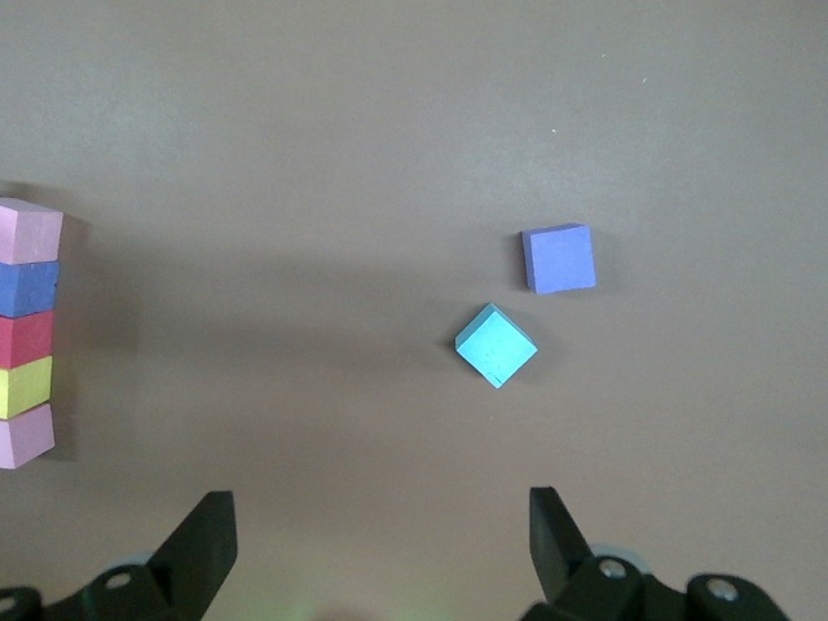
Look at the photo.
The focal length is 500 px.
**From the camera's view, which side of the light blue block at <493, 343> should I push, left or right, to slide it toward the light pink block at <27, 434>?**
Right.

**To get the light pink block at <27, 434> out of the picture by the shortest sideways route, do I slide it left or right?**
Left.

